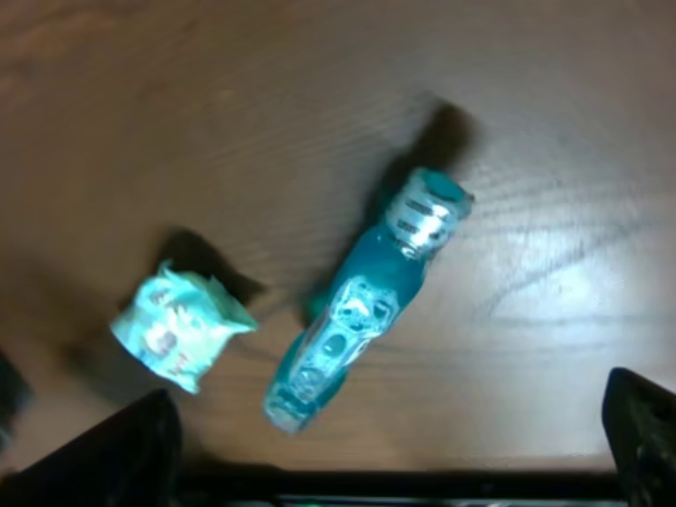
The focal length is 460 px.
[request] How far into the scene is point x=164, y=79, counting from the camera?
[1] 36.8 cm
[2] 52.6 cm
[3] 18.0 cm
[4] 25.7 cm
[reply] [4] 25.7 cm
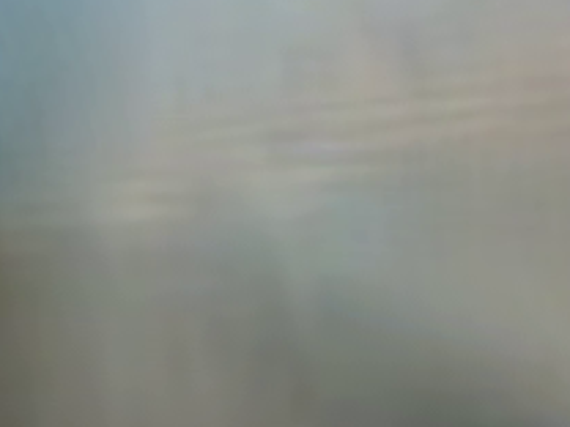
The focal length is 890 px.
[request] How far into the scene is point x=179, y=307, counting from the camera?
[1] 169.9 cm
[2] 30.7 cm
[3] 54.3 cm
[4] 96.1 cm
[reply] [2] 30.7 cm
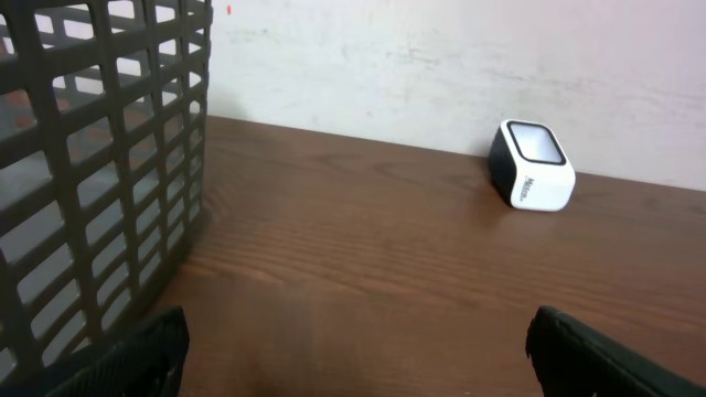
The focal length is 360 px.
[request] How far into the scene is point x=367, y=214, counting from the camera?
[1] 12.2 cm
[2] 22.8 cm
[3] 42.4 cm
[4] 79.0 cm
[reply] [3] 42.4 cm
